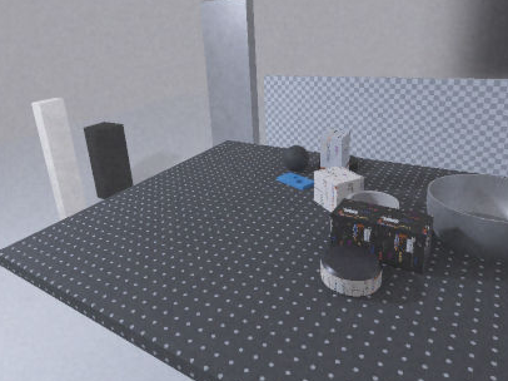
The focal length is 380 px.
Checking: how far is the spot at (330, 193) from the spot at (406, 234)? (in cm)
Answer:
20.6 centimeters
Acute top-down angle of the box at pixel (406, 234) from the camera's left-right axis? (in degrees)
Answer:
32°
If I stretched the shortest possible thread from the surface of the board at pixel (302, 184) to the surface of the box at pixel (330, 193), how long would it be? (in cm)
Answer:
6.0 centimeters
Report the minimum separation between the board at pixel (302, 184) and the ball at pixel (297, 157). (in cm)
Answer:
1.2 centimeters
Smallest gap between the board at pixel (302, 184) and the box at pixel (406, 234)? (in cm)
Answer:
19.4 centimeters
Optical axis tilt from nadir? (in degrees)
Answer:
66°
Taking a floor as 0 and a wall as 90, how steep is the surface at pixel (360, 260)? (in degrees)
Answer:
0°
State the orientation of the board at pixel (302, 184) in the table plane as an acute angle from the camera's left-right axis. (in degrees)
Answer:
50°
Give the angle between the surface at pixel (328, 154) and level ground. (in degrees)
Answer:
90°
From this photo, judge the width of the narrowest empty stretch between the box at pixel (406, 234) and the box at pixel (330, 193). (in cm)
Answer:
6.0 centimeters
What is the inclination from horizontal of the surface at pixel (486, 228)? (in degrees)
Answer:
88°
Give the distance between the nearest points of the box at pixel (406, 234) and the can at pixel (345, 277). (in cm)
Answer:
1.8 centimeters
